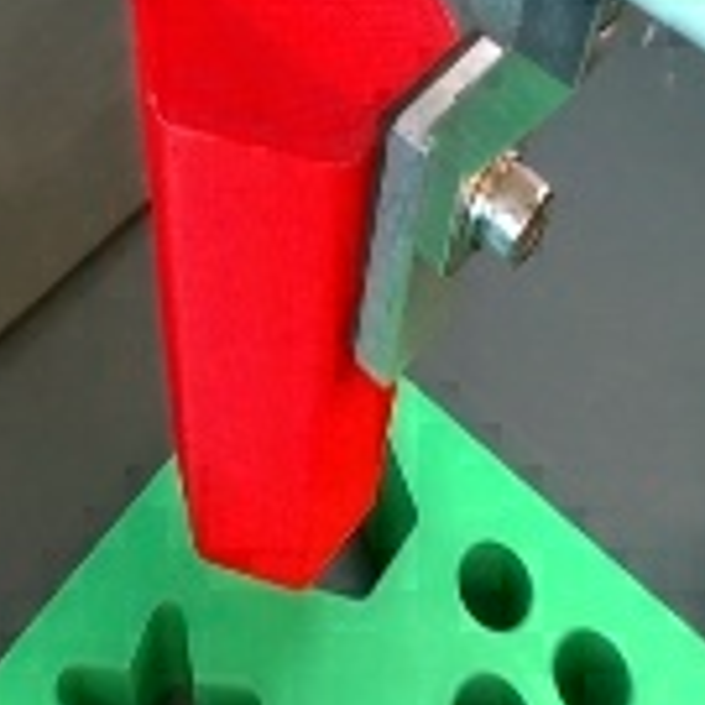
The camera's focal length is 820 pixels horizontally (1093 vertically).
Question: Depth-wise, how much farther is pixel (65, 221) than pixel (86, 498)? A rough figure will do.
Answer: The gap is 5 cm.

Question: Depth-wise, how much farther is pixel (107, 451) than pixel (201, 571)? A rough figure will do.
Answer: The gap is 7 cm.

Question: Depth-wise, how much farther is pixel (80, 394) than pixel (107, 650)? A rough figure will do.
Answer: The gap is 10 cm.

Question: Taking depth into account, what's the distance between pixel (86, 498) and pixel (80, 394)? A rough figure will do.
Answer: They're about 4 cm apart.

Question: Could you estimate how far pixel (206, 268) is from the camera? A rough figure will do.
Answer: 13 cm, roughly.

